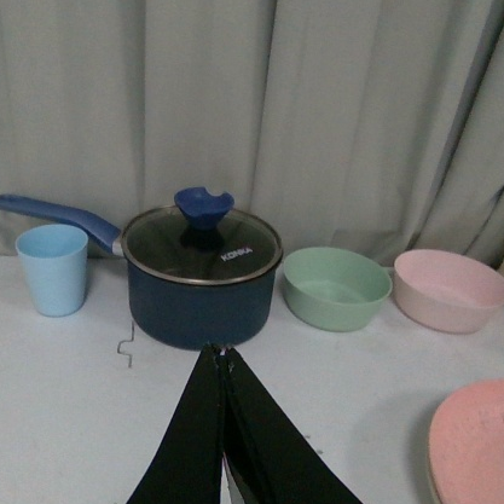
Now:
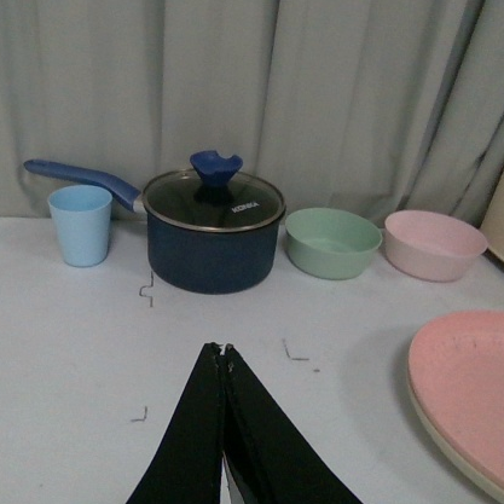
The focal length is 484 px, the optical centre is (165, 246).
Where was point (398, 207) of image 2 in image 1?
[408, 245]
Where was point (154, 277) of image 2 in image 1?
[135, 329]
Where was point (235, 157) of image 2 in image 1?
[225, 195]
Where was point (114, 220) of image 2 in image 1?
[93, 259]
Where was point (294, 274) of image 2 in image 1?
[293, 325]
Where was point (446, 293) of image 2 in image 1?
[465, 347]
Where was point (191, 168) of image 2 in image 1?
[176, 207]
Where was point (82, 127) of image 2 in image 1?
[56, 160]
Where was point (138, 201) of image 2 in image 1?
[117, 243]
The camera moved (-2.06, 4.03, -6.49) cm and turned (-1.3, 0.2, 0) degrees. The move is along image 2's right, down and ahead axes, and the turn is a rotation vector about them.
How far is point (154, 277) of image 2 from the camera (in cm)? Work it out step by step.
Same point in image 1: (135, 329)
Lens distortion: small
With the camera's turn undone = (135, 329) rotated by (1.3, -0.2, 0) degrees = (133, 318)
Parallax in y = 318 - 277 = 41 px
Pixels from centre = 318 - 246 = 72 px
Depth = (focal length × move down - pixels from centre × move ahead) / parallax = (484 × 4.03 - 72 × (-6.49)) / 41 = (1950.52 - (-467.28)) / 41 = 2417.8 / 41 = 59.0 cm
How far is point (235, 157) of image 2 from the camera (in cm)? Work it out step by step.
Same point in image 1: (225, 195)
Lens distortion: small
With the camera's turn undone = (225, 195) rotated by (1.3, -0.2, 0) degrees = (223, 184)
Parallax in y = 184 - 157 = 27 px
Pixels from centre = 184 - 246 = -62 px
Depth = (focal length × move down - pixels from centre × move ahead) / parallax = (484 × 4.03 - (-62) × (-6.49)) / 27 = (1950.52 - 402.38) / 27 = 1548.14 / 27 = 57.3 cm
